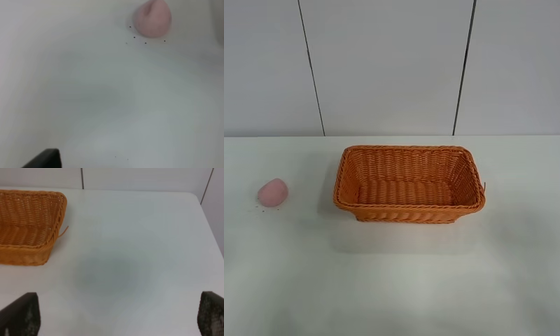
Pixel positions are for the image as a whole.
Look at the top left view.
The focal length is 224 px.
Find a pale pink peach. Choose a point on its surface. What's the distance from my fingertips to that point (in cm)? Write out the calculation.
Where the fingertips would meet: pixel (148, 164), depth ≈ 11.7 cm
Pale pink peach: pixel (153, 17), depth ≈ 42.4 cm
Forward = object depth − fingertip depth = 42.4 − 11.7 = 30.7 cm
Right of the fingertips ≈ 2.3 cm
Down from the fingertips ≈ -17.3 cm
Straight-line distance = √(forward² + right² + down²) = √(30.7² + 2.3² + (-17.3)²) = 35.3 cm
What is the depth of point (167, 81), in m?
0.400
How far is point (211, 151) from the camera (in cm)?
33.7
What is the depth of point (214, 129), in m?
0.355
